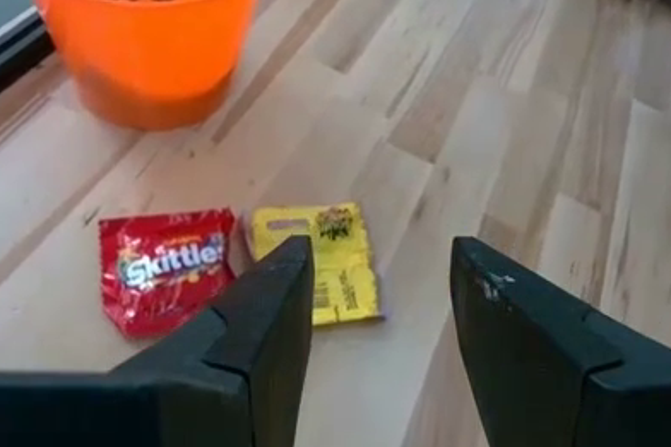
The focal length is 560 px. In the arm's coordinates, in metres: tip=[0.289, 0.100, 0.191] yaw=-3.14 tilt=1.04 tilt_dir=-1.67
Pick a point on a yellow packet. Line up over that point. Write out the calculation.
Yellow packet: pixel (331, 223)
Where the gripper would land: below the picture
Offset right in the picture ≈ 0.016 m
Offset up in the picture ≈ 0.135 m
Picture right, in the arm's axes = (cos(yaw), sin(yaw)) = (cos(-3.14), sin(-3.14)) = (-1.000, -0.002)
Picture up, in the arm's axes = (-sin(yaw), cos(yaw)) = (0.002, -1.000)
Move = offset right × picture right + offset up × picture up = 0.016 × (-1.000, -0.002) + 0.135 × (0.002, -1.000) = (-0.016, -0.135) m
New position = tip + move = (0.289, 0.100) + (-0.016, -0.135) = (0.273, -0.035) m
Distance to move = √((-0.016)² + (-0.135)²) = 0.136 m
Lined up already (within 0.02 m)? 0.136 ≥ 0.02, so no
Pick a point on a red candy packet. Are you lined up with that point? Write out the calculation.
Red candy packet: pixel (165, 250)
Where the gripper would land: below the picture
Offset right in the picture ≈ -0.077 m
Offset up in the picture ≈ 0.106 m
Picture right, in the arm's axes = (cos(yaw), sin(yaw)) = (cos(-3.14), sin(-3.14)) = (-1.000, -0.002)
Picture up, in the arm's axes = (-sin(yaw), cos(yaw)) = (0.002, -1.000)
Move = offset right × picture right + offset up × picture up = -0.077 × (-1.000, -0.002) + 0.106 × (0.002, -1.000) = (0.077, -0.106) m
New position = tip + move = (0.289, 0.100) + (0.077, -0.106) = (0.366, -0.006) m
Distance to move = √(0.077² + (-0.106)²) = 0.131 m
Lined up (within 0.02 m)? 0.131 ≥ 0.02, so no
